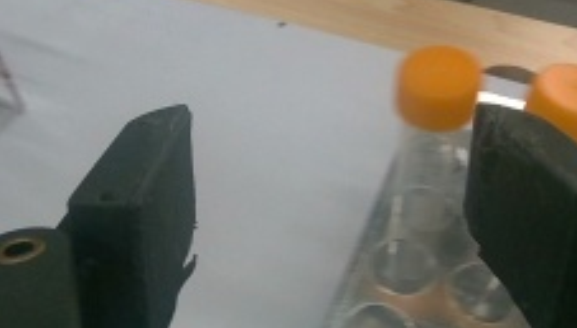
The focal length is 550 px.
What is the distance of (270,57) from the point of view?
34.3cm

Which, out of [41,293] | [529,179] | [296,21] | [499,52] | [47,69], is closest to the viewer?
[41,293]

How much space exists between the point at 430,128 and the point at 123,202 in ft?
0.27

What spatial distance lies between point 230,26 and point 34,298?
32.1 centimetres

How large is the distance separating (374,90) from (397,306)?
0.611 feet

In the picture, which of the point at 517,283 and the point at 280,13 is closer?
the point at 517,283

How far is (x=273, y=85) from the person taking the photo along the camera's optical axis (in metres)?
0.33

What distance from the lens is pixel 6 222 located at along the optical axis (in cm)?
26.5

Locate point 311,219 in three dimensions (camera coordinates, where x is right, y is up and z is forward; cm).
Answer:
(1.1, -2.6, 26.3)

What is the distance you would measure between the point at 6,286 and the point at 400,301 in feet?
0.38

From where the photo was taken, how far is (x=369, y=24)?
15.72 inches

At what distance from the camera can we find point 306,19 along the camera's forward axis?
0.40 meters

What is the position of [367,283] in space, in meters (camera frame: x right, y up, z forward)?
(0.023, -0.034, 0.160)

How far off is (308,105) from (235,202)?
0.254ft

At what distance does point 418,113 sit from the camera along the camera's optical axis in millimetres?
132

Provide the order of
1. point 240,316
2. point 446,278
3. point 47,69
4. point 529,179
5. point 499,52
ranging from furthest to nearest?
point 499,52
point 47,69
point 240,316
point 446,278
point 529,179

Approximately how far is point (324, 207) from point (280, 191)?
0.076 feet

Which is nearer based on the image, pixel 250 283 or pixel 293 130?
pixel 250 283

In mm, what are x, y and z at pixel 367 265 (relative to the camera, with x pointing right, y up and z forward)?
(23, -30, 164)

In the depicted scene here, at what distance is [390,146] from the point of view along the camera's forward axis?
29.2cm

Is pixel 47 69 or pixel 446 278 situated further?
pixel 47 69

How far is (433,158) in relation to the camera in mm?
143

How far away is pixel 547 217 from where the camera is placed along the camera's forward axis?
3.21 inches
